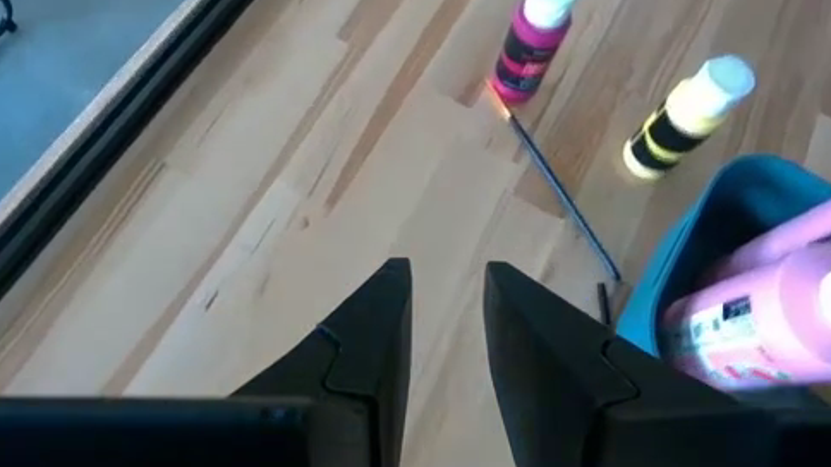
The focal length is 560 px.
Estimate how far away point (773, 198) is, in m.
0.311
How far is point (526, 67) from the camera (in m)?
0.356
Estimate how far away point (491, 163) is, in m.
0.375
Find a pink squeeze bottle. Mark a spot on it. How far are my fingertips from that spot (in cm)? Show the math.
Where the fingertips would meet: pixel (451, 295), depth ~ 11.0 cm
Pink squeeze bottle: pixel (806, 321), depth ~ 19.9 cm
Ahead = object depth - fingertip depth = 19.9 - 11.0 = 8.9 cm
Right of the fingertips ~ 13.7 cm
Down from the fingertips ~ 2.6 cm
Total distance = sqrt(ahead**2 + right**2 + down**2) = sqrt(8.9**2 + 13.7**2 + 2.6**2) = 16.5 cm
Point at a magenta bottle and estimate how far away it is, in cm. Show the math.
Location: (539, 23)
Edges: (511, 23), (559, 47)
Size in pixels = sqrt((559 - 511)**2 + (47 - 23)**2) = 54 px
Real size ~ 3.2 cm
Distance from the camera = focal length * real size / size in pixels = 560 * 3.2 / 54 = 33.2 cm
